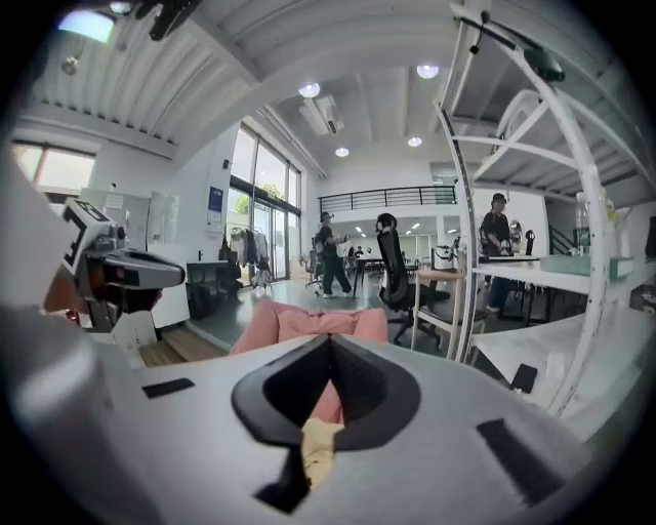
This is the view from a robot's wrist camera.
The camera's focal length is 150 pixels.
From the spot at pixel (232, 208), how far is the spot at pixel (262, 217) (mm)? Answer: 1137 mm
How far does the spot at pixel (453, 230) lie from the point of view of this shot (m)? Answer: 5.738 m
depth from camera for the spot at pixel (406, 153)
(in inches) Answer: 224.8 in
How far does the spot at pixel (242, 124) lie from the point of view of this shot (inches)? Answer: 122.8 in
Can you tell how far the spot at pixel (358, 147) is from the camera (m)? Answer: 6.282 m
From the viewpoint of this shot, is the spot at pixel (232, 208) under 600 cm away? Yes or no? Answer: Yes
